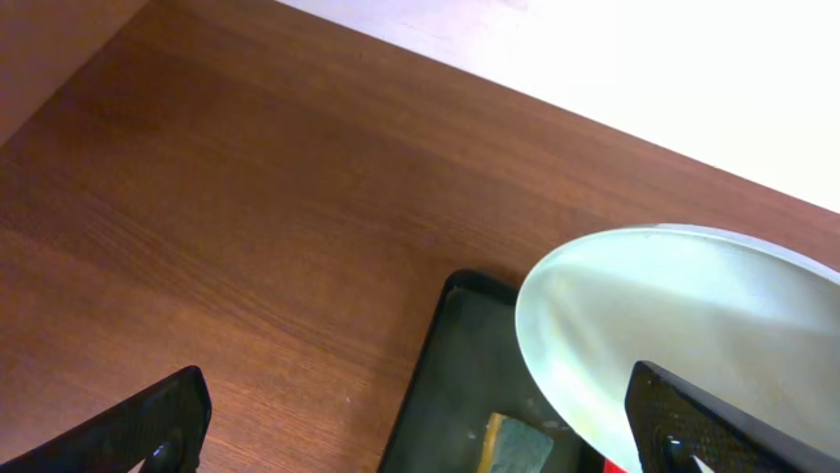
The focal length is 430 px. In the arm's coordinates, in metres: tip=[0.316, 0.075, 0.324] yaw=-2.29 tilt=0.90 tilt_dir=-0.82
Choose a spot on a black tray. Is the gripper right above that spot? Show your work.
Black tray: pixel (470, 380)
Where the gripper would land: (375, 424)
Offset right in the picture: about 0.091 m
Offset up in the picture: about 0.041 m
Picture right, in the arm's axes = (cos(yaw), sin(yaw)) = (cos(-2.29), sin(-2.29)) = (-0.659, -0.752)
Picture up, in the arm's axes = (-sin(yaw), cos(yaw)) = (0.752, -0.659)
Move = offset right * picture right + offset up * picture up = 0.091 * (-0.659, -0.752) + 0.041 * (0.752, -0.659) = (-0.029, -0.095) m
New position = tip + move = (0.316, 0.075) + (-0.029, -0.095) = (0.287, -0.020) m
Length of the move = sqrt((-0.029)^2 + (-0.095)^2) = 0.099 m
Lined up (within 0.02 m)? 0.099 >= 0.02, so no
